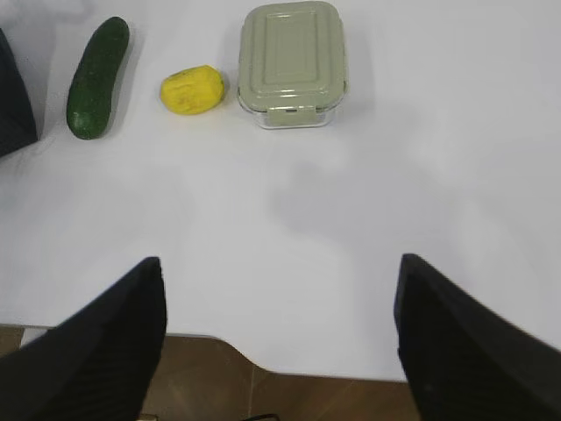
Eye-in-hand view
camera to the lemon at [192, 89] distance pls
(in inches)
About 17.7 inches
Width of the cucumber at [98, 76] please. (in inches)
About 2.1 inches
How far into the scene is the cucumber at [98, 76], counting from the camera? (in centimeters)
About 47.6 centimeters
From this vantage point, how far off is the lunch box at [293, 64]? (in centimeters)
About 42.2 centimeters
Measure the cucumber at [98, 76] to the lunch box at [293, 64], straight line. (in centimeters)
About 21.9 centimeters
